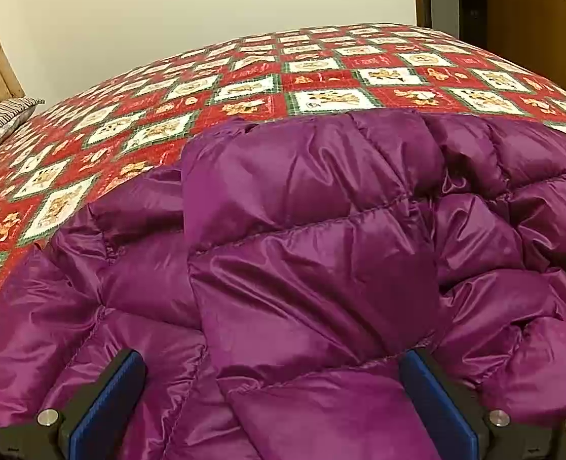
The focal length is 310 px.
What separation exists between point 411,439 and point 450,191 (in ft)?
0.345

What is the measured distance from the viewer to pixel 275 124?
0.136 meters

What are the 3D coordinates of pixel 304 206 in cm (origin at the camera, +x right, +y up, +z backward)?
(0.8, 0.9, -11.4)

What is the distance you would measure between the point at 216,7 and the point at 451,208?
191.6cm

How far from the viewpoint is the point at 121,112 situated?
1.470 feet

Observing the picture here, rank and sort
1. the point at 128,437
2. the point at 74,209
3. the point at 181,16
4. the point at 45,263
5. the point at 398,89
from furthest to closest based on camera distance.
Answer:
the point at 181,16 > the point at 398,89 > the point at 74,209 > the point at 45,263 > the point at 128,437

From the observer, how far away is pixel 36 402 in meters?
0.079

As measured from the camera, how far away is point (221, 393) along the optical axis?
91 mm

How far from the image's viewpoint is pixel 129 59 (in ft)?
5.092

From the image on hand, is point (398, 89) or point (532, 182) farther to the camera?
point (398, 89)

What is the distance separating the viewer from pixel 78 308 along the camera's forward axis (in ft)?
0.382

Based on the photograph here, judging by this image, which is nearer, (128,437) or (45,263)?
(128,437)

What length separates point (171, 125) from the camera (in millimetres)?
324

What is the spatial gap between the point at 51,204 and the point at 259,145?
274 mm

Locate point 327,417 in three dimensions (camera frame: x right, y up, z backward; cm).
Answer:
(1.4, -5.6, -8.2)

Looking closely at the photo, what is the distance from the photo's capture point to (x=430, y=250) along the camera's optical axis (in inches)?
4.36

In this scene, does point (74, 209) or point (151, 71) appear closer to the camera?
point (74, 209)

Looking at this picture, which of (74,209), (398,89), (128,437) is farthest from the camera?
(398,89)

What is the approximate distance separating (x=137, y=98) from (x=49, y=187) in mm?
275

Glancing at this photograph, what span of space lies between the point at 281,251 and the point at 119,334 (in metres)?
0.075

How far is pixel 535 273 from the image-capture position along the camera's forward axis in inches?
4.05

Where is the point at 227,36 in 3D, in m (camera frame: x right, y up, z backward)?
(-0.316, 1.170, -1.589)

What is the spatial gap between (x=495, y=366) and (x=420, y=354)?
30 millimetres
